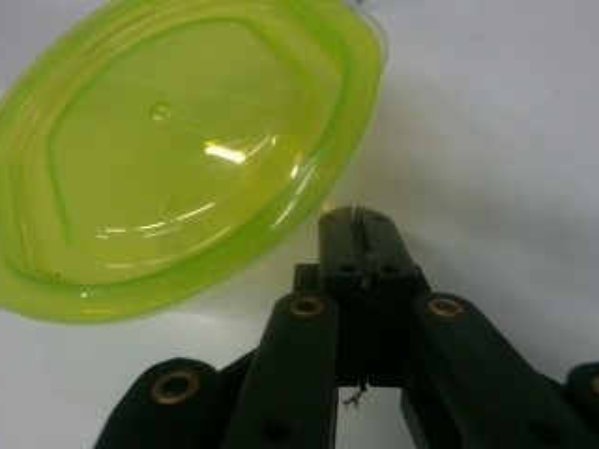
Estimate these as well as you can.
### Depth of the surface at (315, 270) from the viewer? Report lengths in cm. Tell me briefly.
I'd say 8.9 centimetres.

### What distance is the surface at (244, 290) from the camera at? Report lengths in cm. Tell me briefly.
The depth is 12.7 centimetres.

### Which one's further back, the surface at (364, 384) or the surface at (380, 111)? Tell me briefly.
I think the surface at (380, 111).

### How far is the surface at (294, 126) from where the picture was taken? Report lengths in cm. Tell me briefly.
The camera is 14.3 centimetres from the surface at (294, 126).

